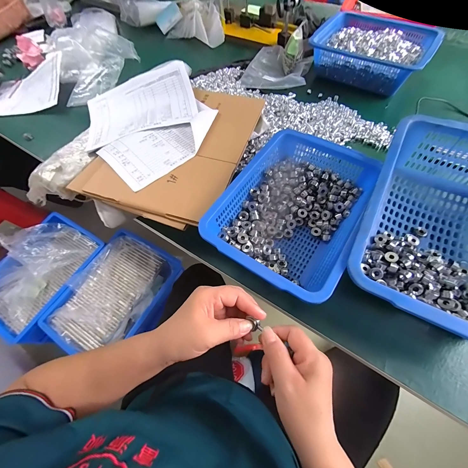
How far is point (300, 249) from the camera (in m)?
0.393
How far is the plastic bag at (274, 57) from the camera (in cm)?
70.4
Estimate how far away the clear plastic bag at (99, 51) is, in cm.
77.5
